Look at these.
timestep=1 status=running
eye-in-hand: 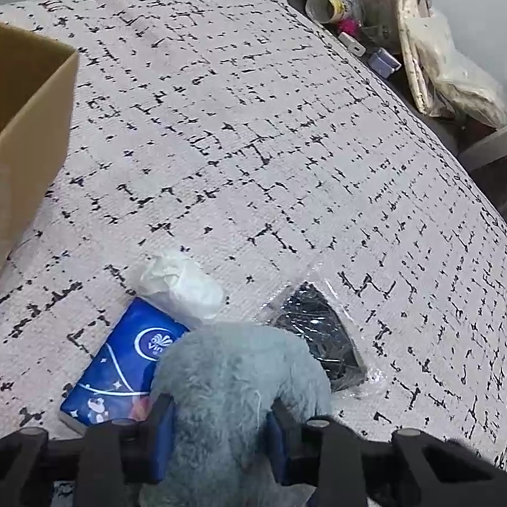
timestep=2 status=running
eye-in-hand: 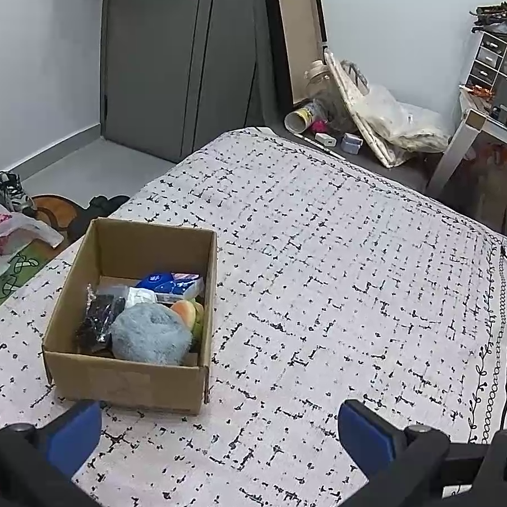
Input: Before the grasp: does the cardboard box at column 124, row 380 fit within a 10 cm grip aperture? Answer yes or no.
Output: no
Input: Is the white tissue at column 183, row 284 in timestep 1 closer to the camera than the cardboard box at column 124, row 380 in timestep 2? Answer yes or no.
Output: yes
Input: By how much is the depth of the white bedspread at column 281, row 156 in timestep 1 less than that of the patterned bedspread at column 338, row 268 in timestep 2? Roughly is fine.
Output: 28 cm
